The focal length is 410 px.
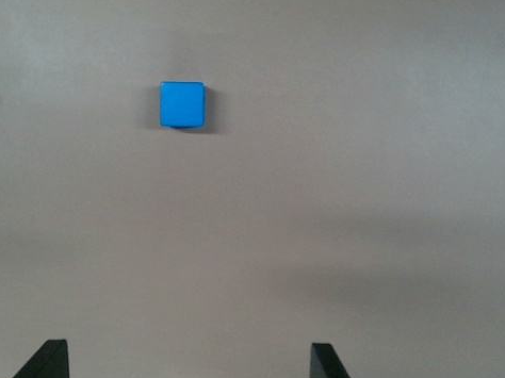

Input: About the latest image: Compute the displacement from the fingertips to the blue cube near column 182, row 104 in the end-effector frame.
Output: 0.030 m left, 0.135 m up and 0.320 m forward.
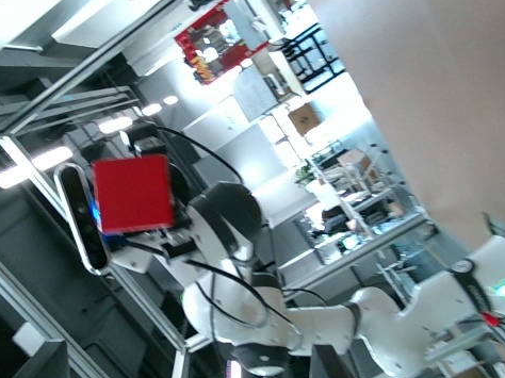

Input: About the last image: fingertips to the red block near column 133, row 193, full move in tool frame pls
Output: 0.053 m left, 0.050 m up and 0.152 m forward.
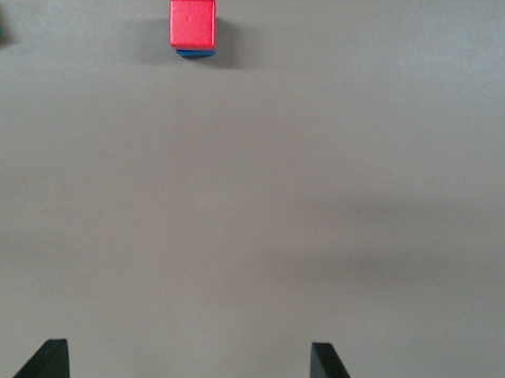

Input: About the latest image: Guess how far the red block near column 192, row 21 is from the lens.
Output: Around 0.456 m.
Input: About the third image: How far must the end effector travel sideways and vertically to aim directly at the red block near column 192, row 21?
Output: 0.018 m left and 0.225 m up.
